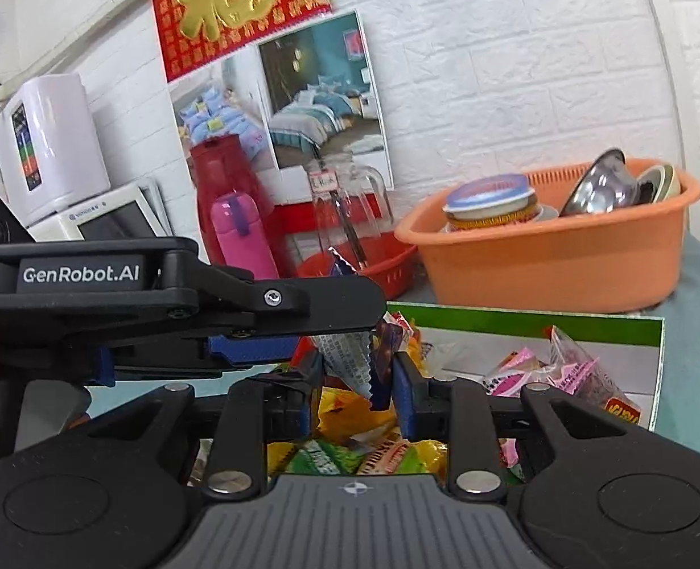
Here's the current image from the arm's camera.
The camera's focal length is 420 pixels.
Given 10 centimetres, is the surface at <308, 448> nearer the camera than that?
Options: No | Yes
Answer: No
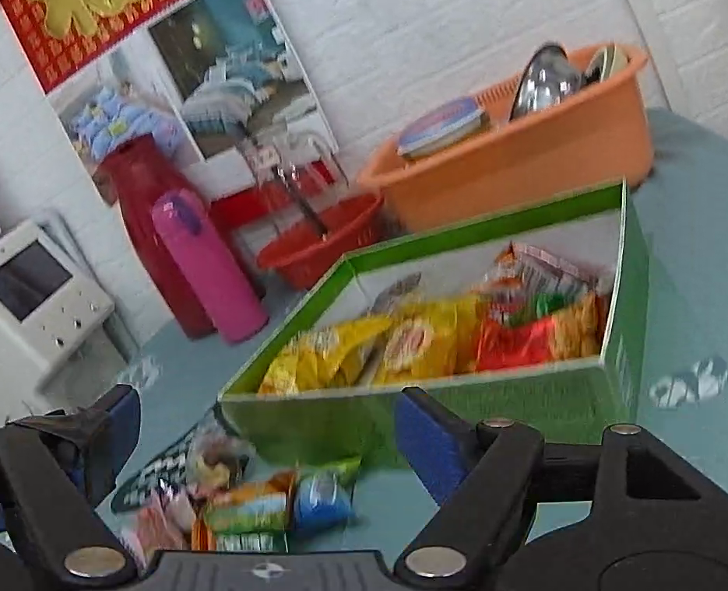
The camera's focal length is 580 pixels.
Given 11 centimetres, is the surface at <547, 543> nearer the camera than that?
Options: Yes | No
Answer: Yes
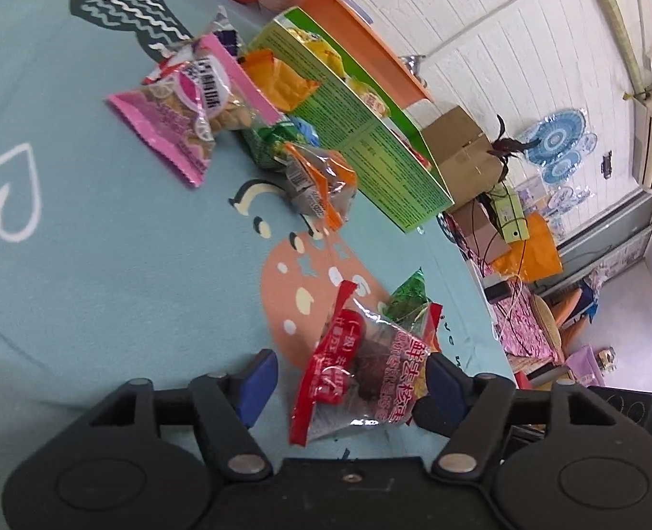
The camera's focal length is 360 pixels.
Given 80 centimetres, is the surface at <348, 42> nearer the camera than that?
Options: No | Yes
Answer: Yes
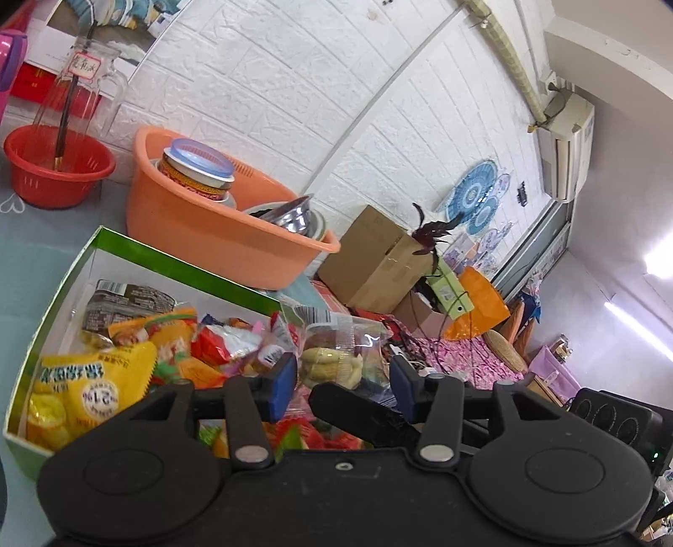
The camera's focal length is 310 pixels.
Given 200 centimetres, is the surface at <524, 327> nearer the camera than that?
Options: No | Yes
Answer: No
